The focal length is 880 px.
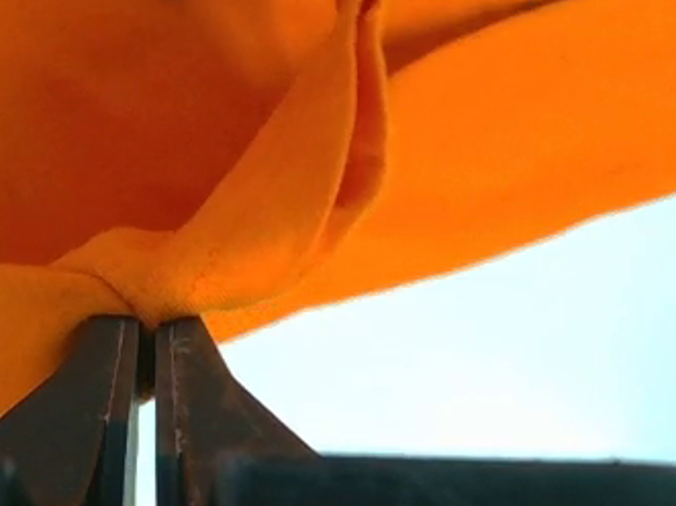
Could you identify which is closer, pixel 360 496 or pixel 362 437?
pixel 360 496

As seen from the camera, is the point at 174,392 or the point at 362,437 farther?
the point at 362,437

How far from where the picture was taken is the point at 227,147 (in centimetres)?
29.5

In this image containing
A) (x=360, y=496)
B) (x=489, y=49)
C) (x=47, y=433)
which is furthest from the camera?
(x=489, y=49)

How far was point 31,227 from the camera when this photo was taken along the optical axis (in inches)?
10.59

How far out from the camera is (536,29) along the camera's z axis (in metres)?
0.336

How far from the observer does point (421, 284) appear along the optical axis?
14.00 inches

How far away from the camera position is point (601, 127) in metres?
0.367

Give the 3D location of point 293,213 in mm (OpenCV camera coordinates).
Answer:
(-8, -7, 146)

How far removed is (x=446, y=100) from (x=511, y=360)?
124 millimetres

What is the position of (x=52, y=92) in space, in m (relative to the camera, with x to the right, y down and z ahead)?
(-0.088, -0.049, 0.259)

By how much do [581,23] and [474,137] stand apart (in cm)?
5.8

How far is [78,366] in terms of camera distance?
106 mm

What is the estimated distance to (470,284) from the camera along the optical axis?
36.8 centimetres

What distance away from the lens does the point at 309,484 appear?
0.035 m

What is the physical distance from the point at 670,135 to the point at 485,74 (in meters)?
0.100

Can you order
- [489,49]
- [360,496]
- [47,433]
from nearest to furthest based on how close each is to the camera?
[360,496], [47,433], [489,49]

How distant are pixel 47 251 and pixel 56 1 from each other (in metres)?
0.080

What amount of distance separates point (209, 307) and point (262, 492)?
0.329 feet

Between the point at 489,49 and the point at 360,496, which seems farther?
the point at 489,49

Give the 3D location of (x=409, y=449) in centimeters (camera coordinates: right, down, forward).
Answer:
(2.7, 8.1, 38.0)

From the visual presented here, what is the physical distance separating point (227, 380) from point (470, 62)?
0.244m

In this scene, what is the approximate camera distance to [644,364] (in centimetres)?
43.4
